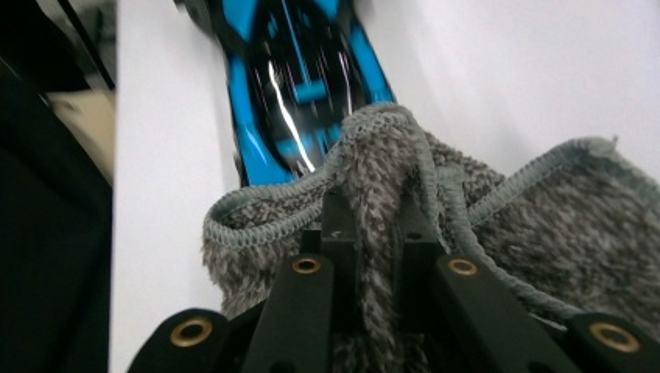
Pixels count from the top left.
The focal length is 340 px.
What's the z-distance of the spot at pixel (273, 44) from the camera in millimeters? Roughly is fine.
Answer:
approximately 139 mm
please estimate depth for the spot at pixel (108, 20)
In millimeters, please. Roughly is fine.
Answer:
approximately 1189 mm
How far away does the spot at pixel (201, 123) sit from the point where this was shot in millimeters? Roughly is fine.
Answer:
approximately 162 mm
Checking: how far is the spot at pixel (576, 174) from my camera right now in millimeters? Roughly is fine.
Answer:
approximately 97 mm
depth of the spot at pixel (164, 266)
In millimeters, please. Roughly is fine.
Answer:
approximately 136 mm
